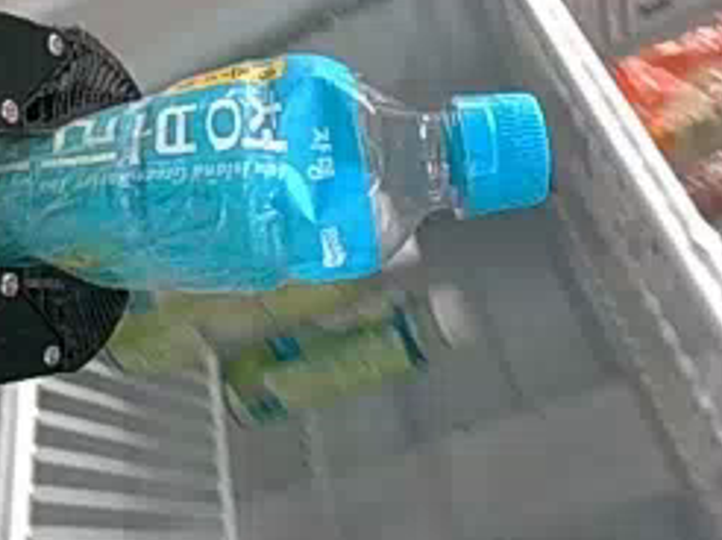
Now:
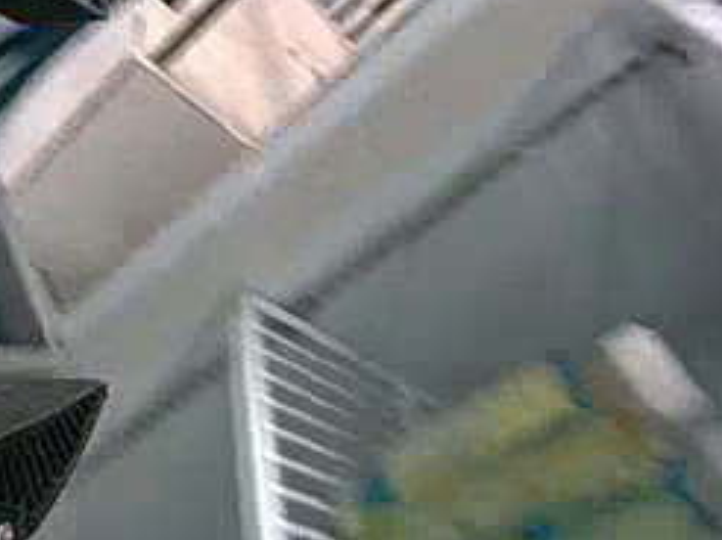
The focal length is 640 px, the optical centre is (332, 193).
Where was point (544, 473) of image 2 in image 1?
[282, 298]
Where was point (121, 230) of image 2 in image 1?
out of view
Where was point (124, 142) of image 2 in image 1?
out of view
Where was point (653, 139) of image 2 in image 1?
[453, 32]
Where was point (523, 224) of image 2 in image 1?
hidden
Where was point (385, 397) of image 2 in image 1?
hidden
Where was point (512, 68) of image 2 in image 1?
out of view
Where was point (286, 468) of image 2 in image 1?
hidden
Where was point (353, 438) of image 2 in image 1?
hidden
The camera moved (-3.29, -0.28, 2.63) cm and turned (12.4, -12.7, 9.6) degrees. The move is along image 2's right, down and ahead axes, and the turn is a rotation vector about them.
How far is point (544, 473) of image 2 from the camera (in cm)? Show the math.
In image 1: (282, 298)
Lens distortion: small
With the camera's turn undone = (282, 298) rotated by (-12.4, 12.7, -9.6) degrees = (458, 445)
Disparity in x = 458 - 544 = -86 px
Pixels from centre = 458 - 332 = 126 px
Depth = (focal length × move right - pixels from centre × move ahead) / disparity = (640 × (-3.29) - 126 × 2.63) / (-86) = (-2105.6 - 331.38) / (-86) = -2436.98 / (-86) = 28.3 cm
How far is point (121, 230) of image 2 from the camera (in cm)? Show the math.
In image 1: out of view, so can't triangulate
Depth by eye ≈ 129.7 cm
